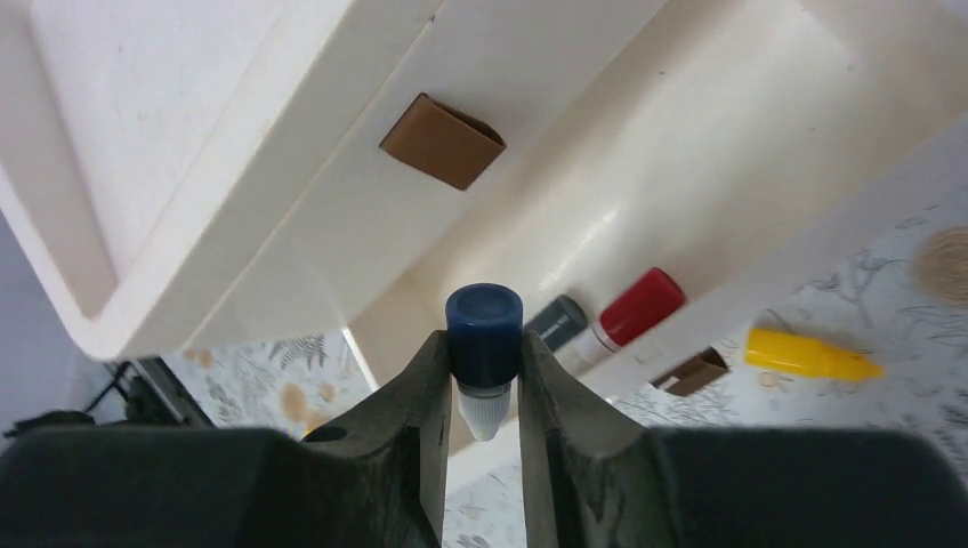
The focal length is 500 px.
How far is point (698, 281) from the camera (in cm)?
22.1
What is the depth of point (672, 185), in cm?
22.4
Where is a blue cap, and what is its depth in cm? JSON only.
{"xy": [485, 308], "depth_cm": 12.5}
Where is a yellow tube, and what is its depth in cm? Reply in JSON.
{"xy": [795, 354], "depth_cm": 25.3}
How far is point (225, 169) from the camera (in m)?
0.122
